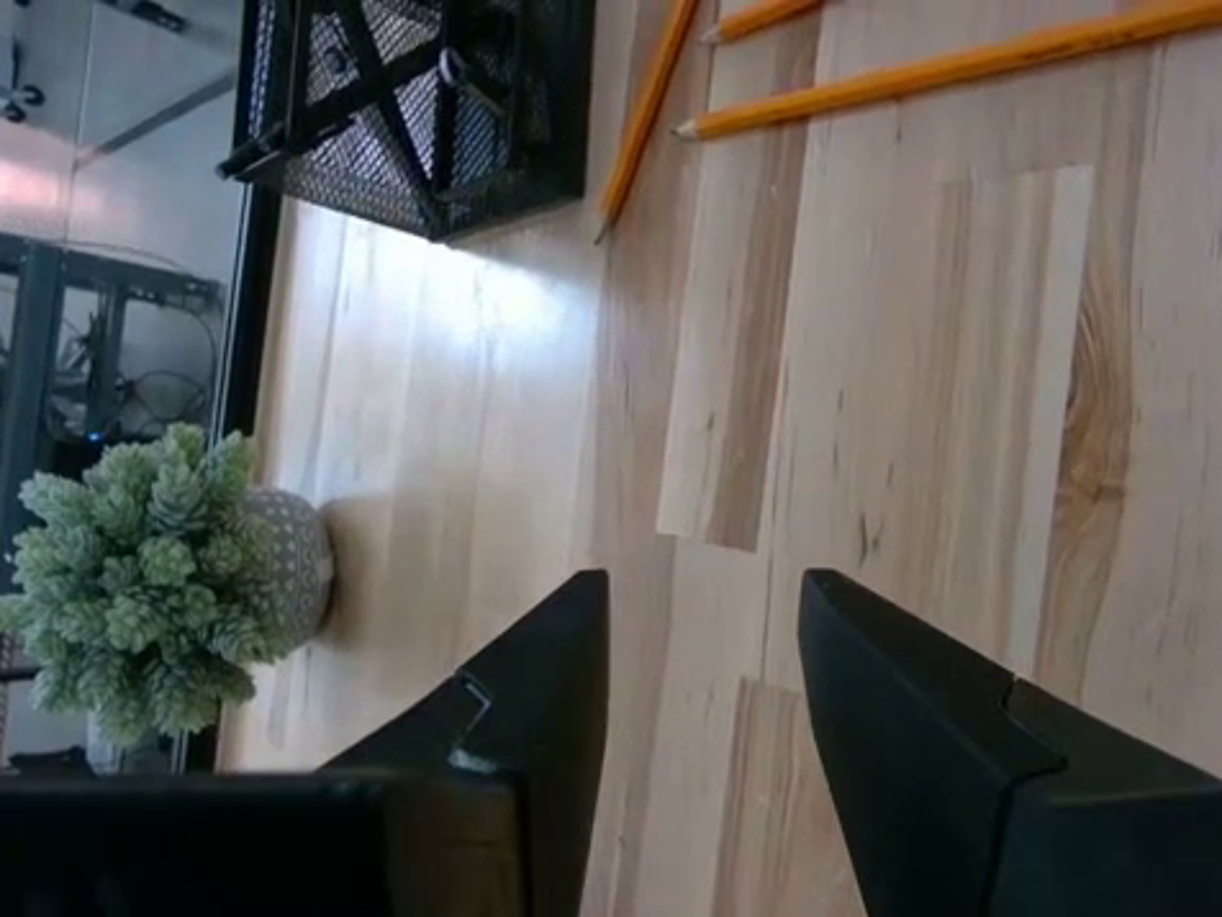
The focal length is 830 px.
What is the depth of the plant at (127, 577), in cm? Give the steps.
Physical size ≈ 12.6 cm
Endpoints: (99, 464), (167, 730)
Apparent size = √((167 - 99)² + (730 - 464)²) = 275 px
Depth = focal length × physical size / apparent size = 830 × 12.6 / 275 = 38.0 cm
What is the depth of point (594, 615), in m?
0.090
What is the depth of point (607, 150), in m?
0.327
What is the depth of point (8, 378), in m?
2.701
